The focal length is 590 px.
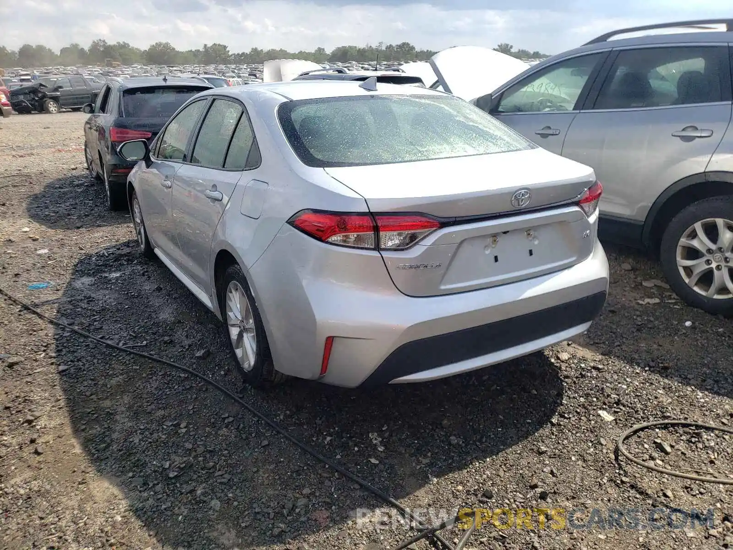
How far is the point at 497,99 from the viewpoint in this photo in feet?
18.1

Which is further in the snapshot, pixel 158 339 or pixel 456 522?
pixel 158 339

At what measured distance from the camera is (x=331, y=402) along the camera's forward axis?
10.4ft

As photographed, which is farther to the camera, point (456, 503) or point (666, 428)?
point (666, 428)

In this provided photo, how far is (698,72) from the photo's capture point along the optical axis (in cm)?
414

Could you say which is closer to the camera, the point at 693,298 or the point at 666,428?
the point at 666,428

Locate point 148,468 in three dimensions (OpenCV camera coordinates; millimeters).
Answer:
(-998, 887, 2707)

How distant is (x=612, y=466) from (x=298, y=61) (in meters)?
12.8

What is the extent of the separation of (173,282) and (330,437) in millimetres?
2813

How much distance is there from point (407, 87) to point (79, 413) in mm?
2771

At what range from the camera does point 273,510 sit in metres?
2.43

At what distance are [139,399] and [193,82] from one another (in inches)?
222

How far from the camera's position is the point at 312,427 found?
2.98 metres

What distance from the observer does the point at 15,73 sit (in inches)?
2594

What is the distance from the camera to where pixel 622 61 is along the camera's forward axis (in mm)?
4676

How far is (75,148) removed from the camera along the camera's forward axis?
1431cm

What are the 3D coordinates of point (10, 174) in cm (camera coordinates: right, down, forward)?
(-620, -174, 1028)

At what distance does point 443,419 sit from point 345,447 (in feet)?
1.78

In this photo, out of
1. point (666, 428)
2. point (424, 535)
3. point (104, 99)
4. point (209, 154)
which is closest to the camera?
point (424, 535)

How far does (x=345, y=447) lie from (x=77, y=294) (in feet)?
10.3

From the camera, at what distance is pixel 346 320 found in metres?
2.46

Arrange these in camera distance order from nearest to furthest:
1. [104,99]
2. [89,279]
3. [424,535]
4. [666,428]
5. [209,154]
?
[424,535]
[666,428]
[209,154]
[89,279]
[104,99]

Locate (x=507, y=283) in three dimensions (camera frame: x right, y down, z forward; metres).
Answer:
(0.64, 0.04, 2.67)
